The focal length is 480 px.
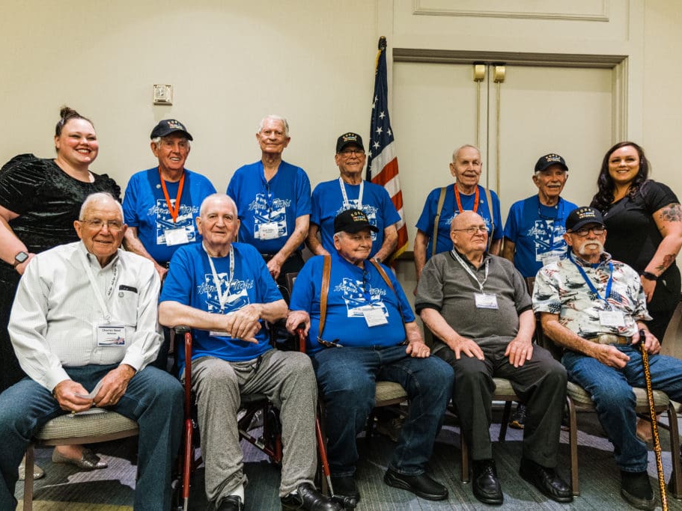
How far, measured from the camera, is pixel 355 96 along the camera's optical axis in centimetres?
371

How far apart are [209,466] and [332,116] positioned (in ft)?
8.77

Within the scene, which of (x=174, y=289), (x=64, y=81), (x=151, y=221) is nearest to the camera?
(x=174, y=289)

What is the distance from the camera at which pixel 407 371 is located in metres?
2.35

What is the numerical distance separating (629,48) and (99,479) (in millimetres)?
4695

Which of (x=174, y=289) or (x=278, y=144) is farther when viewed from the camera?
(x=278, y=144)

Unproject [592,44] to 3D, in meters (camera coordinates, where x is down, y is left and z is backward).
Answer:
(-1.67, -1.99, -3.84)

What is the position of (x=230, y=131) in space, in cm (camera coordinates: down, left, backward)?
(-95, 85, -366)

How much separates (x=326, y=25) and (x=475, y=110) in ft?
4.51

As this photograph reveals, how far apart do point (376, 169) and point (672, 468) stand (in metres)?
2.49

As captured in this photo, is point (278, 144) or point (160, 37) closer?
point (278, 144)

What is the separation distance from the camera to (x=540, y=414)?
2.32 metres

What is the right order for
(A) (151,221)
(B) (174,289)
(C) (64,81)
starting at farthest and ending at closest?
(C) (64,81)
(A) (151,221)
(B) (174,289)

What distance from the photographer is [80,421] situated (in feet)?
5.92

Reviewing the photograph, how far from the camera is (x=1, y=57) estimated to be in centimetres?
356

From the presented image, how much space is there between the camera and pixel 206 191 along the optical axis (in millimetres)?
2821

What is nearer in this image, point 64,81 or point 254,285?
point 254,285

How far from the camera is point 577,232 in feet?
8.57

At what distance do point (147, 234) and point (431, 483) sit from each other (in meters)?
1.96

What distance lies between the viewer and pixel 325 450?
83.4 inches

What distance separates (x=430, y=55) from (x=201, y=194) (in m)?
2.24

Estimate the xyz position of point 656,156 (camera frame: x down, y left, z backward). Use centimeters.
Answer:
(-79, -252, -389)

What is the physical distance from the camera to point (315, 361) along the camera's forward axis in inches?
92.9
